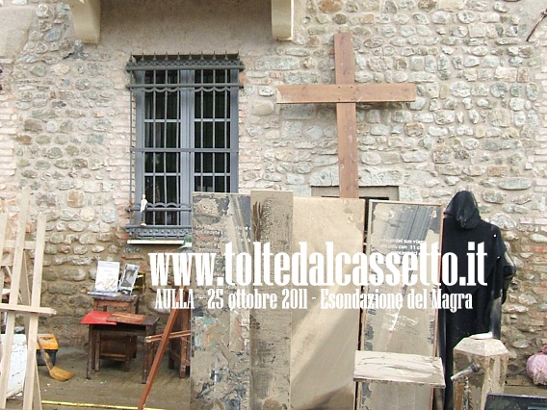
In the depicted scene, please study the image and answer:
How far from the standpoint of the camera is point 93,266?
8.11 metres

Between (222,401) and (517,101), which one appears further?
(517,101)

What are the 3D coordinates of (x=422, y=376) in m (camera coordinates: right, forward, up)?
(0.98, 4.93, -1.14)

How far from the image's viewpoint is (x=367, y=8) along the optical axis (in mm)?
8008

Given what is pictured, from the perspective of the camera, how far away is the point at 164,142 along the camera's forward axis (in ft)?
27.0

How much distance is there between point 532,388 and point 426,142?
2.70 m

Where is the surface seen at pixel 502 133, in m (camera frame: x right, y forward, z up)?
(2.42, 7.91, 0.76)

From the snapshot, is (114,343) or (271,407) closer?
(271,407)

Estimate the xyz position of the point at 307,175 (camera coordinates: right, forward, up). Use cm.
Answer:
(37, 797, 32)

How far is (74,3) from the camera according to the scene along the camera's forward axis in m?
7.56

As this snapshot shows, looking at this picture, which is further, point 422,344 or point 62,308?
point 62,308

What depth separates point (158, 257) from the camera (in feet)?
26.1

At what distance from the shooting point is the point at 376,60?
7995 mm

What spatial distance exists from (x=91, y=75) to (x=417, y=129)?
12.0 feet

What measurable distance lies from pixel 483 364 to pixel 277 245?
5.36ft

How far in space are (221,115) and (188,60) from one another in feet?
2.39

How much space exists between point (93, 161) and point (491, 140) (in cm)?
433

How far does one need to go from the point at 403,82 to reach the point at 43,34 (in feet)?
13.3

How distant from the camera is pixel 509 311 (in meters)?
7.90

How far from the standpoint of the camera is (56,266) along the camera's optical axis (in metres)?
8.15

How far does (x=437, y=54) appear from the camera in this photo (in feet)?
26.1
